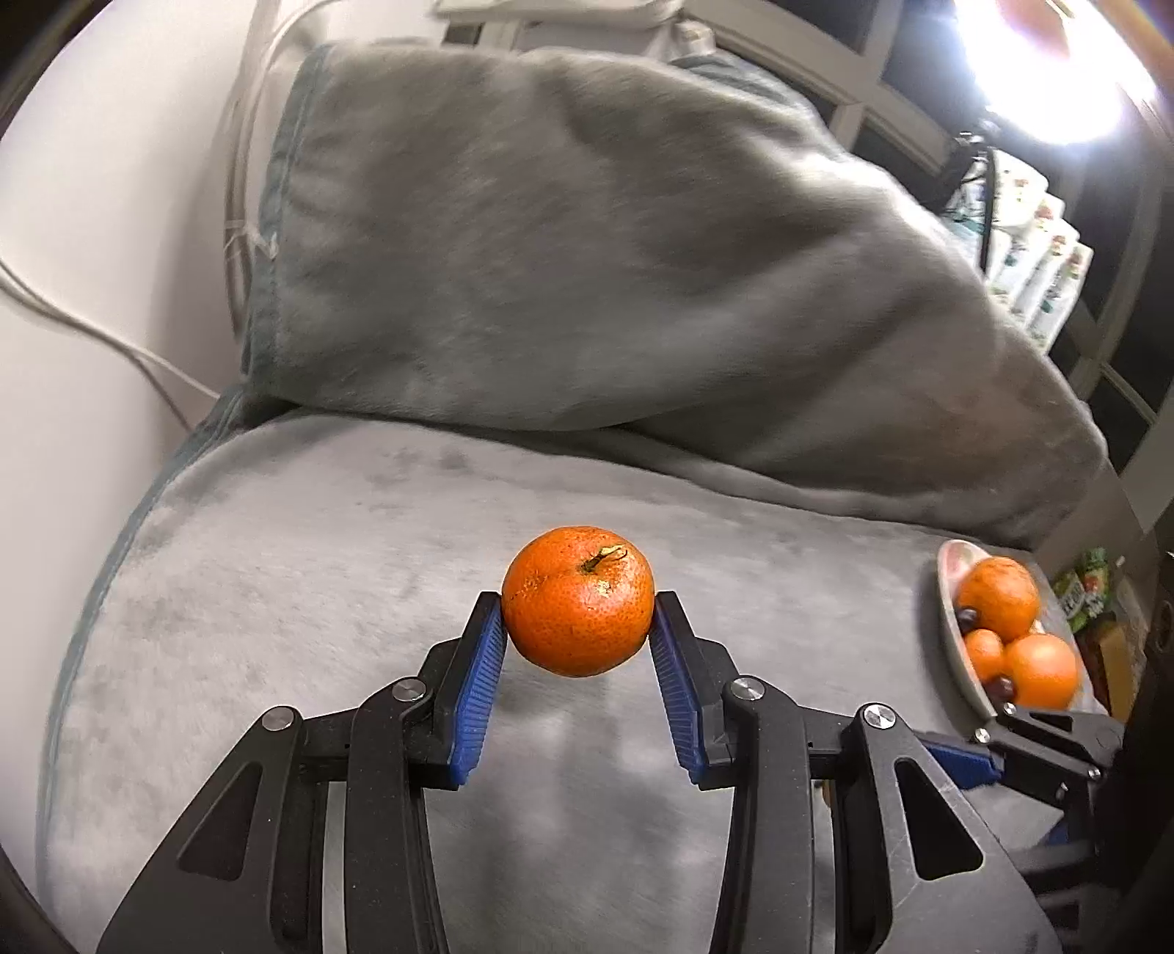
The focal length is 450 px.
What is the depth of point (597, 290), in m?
0.185
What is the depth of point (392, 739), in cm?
6.3
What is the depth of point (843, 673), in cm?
18.3
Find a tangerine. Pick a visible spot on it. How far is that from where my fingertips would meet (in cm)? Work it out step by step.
Where the fingertips would meet: pixel (578, 605), depth ≈ 13.1 cm
Tangerine: pixel (577, 591), depth ≈ 10.2 cm
Ahead = object depth − fingertip depth = 10.2 − 13.1 = -2.9 cm
Right of the fingertips ≈ 0.0 cm
Down from the fingertips ≈ -1.1 cm
Straight-line distance = √(ahead² + right² + down²) = √((-2.9)² + 0.0² + (-1.1)²) = 3.1 cm
